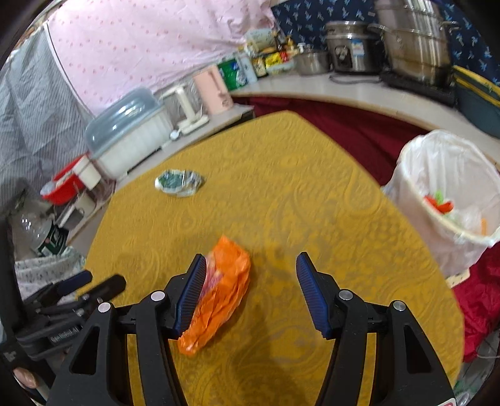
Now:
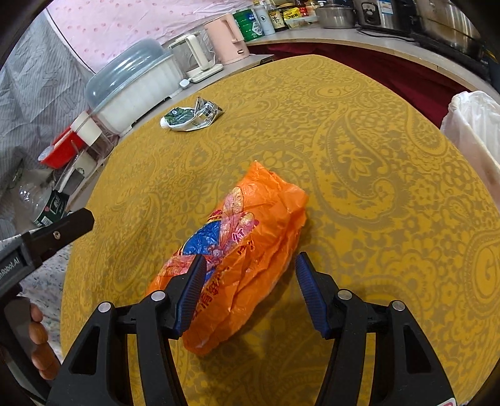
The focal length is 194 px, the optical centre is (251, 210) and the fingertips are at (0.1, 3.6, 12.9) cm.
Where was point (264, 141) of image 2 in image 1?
[233, 214]
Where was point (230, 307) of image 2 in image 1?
[207, 326]
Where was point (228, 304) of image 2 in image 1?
[205, 323]
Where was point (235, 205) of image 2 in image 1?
[210, 263]
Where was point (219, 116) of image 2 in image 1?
[202, 184]
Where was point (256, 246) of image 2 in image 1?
[222, 291]
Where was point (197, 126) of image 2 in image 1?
[185, 193]
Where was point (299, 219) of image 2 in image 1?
[243, 276]
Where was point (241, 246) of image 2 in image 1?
[212, 290]
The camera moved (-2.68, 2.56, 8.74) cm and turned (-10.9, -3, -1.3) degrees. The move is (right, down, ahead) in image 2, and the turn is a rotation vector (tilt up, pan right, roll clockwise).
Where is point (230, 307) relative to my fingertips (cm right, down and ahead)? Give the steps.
Same point in image 1: (207, 326)
Lens distortion: too large to triangulate
Estimated depth ≈ 10.9 cm
Right of the camera ≈ -1.3 cm
Down from the camera ≈ 6.1 cm
From the fingertips = (right, down, depth) − fingertips = (-1.3, 6.1, 10.9) − (0.1, 3.6, 12.9) = (-1.4, 2.5, -2.0) cm
If I closed now, would that point be between the fingertips? no
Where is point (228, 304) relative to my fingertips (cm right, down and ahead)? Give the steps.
Same point in image 1: (205, 323)
Lens distortion: too large to triangulate
Estimated depth ≈ 11.1 cm
Right of the camera ≈ -1.5 cm
Down from the camera ≈ 5.9 cm
From the fingertips = (right, down, depth) − fingertips = (-1.5, 5.9, 11.1) − (0.1, 3.6, 12.9) = (-1.6, 2.3, -1.8) cm
If I closed now, would that point be between the fingertips? maybe
